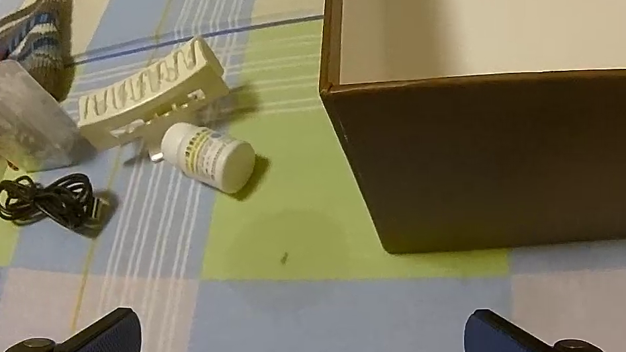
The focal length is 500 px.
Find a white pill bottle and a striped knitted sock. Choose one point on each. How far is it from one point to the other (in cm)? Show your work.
White pill bottle: at (212, 157), depth ≈ 24.1 cm
Striped knitted sock: at (40, 42), depth ≈ 34.9 cm
Difference in the image plane ≈ 19.8 cm
Depth difference = 34.9 - 24.1 = 10.8 cm
Distance = sqrt(difference in the image plane^2 + depth difference^2) = sqrt(19.8^2 + 10.8^2) = 22.6 cm
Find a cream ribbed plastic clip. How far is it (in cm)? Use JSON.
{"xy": [153, 88], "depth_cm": 25.6}
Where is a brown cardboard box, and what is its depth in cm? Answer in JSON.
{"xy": [570, 161], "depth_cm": 13.5}
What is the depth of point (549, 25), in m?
0.251
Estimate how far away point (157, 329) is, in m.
0.234
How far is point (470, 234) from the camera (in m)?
0.191
